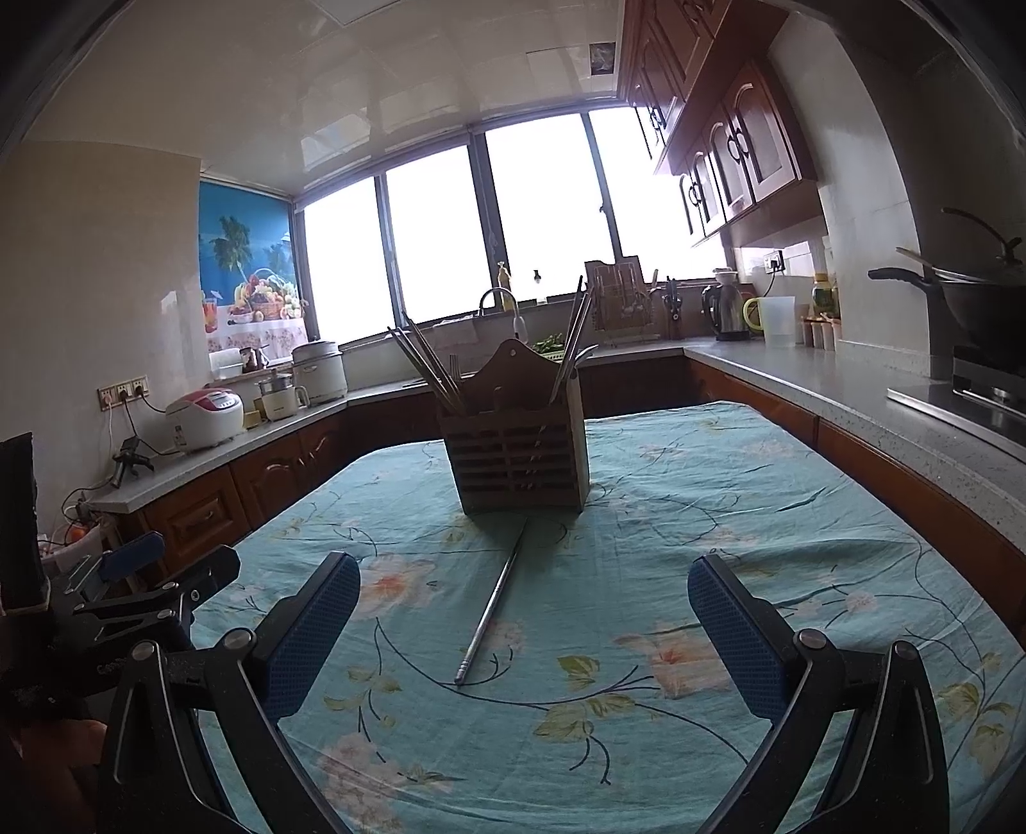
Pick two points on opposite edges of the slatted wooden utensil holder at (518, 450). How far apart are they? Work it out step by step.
Physical size ≈ 17.5 cm
Edge pixels: (503, 342), (520, 506)
Apparent size = √((520 − 503)² + (506 − 342)²) = 165 px
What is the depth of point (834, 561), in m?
0.203
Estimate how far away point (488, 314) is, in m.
1.818
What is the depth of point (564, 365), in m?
0.361
